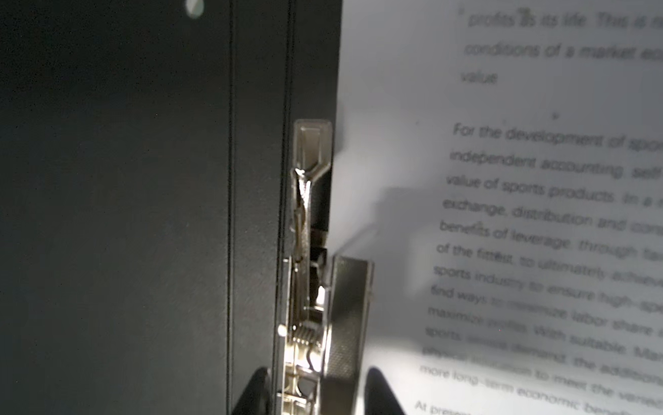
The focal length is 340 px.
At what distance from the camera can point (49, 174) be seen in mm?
140

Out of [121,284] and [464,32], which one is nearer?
[464,32]

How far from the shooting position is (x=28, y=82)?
5.21 inches

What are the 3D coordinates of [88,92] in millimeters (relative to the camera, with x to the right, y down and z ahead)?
(-93, -41, 126)

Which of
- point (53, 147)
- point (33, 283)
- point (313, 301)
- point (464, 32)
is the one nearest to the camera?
point (464, 32)

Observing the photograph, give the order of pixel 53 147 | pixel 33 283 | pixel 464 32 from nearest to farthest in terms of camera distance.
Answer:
pixel 464 32
pixel 53 147
pixel 33 283

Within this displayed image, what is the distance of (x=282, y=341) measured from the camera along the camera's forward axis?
0.128 metres

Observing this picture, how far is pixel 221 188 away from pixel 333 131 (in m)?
0.046

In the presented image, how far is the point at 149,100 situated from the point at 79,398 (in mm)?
146

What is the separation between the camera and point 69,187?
13.9cm

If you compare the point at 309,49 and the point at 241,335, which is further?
the point at 241,335

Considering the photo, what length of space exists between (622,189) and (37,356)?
0.249 m

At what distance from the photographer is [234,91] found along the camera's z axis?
0.364 ft

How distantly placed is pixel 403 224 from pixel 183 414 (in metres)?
0.126

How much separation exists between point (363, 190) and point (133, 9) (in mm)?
99

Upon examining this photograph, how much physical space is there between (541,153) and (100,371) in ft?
0.646

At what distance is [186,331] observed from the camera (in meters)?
0.139

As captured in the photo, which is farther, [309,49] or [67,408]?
[67,408]

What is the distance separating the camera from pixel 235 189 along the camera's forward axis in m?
0.119

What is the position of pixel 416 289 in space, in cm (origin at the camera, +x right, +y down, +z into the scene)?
(2.7, 2.4, 11.0)

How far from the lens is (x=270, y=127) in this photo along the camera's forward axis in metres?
0.110

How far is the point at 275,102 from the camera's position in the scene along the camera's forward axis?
0.108m

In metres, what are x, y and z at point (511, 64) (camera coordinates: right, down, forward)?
(0.047, -0.035, 0.089)
